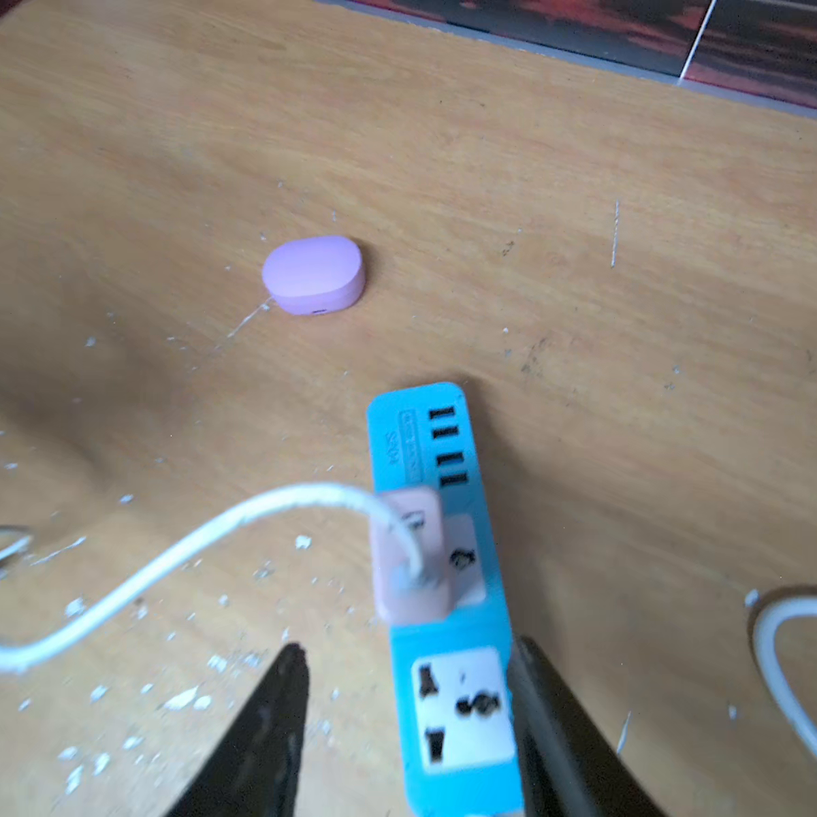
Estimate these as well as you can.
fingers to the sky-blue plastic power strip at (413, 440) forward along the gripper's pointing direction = 11.9 centimetres
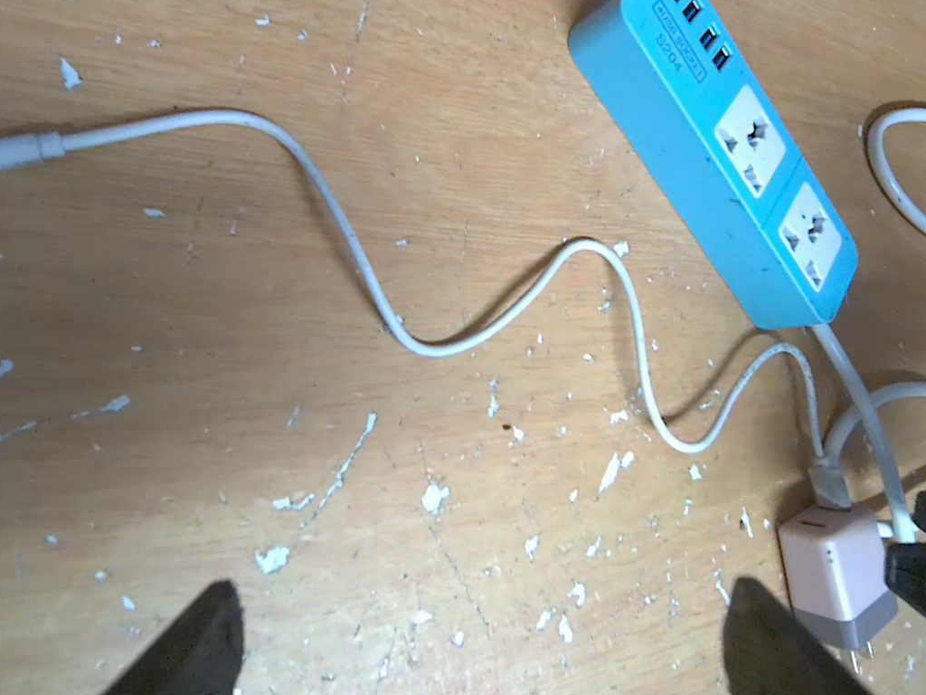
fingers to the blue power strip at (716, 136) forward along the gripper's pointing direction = 17.3 centimetres
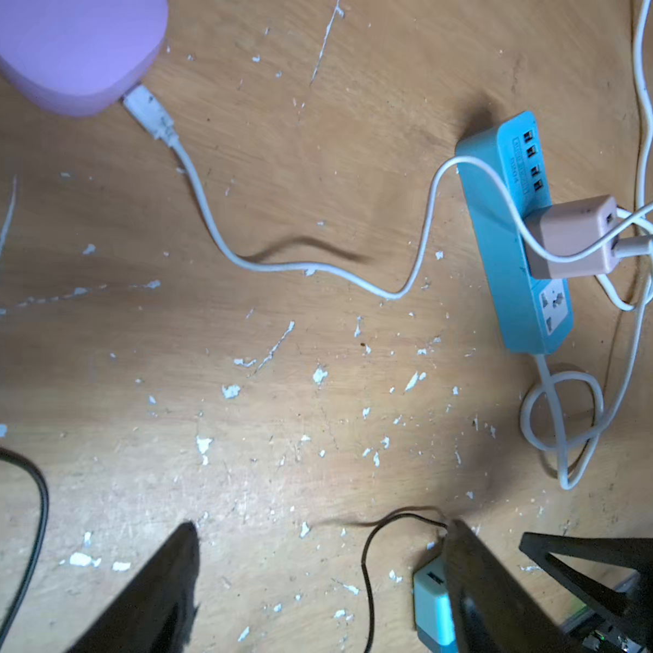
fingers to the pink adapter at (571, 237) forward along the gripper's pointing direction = 15.8 centimetres
